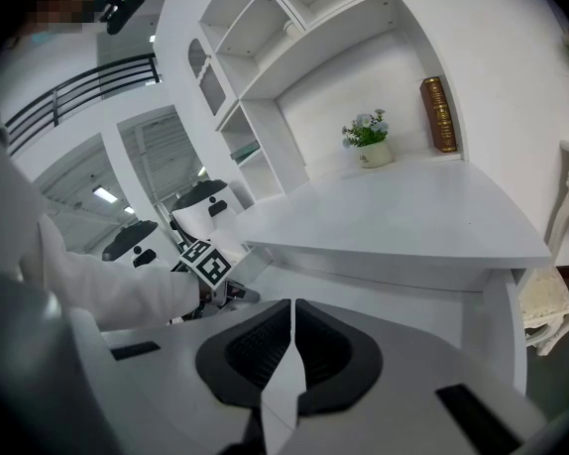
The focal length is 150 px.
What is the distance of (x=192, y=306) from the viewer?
241mm

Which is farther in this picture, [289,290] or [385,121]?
[385,121]

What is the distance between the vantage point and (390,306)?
200 millimetres

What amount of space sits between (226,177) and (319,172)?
110.7 cm

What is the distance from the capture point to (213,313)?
276 millimetres

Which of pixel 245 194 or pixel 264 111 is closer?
pixel 264 111

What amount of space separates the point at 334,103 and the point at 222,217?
1.07 meters

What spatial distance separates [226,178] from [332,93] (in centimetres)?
131.3

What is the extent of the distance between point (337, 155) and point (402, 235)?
2.073 ft

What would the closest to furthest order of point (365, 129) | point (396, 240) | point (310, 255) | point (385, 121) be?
point (396, 240)
point (310, 255)
point (365, 129)
point (385, 121)

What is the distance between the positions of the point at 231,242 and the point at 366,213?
0.45m

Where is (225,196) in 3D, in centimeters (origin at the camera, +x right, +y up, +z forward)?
(-49.7, 25.8, 121.9)

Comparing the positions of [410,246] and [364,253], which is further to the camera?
[364,253]

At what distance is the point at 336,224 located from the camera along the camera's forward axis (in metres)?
0.28

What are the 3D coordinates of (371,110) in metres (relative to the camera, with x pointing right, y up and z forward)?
(0.343, 0.480, 0.463)

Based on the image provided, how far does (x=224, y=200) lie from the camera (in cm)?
120.4

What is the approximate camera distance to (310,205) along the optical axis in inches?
17.09

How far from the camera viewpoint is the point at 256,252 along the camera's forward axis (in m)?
0.47

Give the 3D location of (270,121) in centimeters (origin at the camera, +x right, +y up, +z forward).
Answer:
(-7.8, 53.2, 66.7)

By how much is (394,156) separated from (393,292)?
1.806 ft

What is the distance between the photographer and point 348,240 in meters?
0.23

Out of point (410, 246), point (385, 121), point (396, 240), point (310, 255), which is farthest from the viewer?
point (385, 121)

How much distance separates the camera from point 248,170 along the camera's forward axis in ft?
2.91
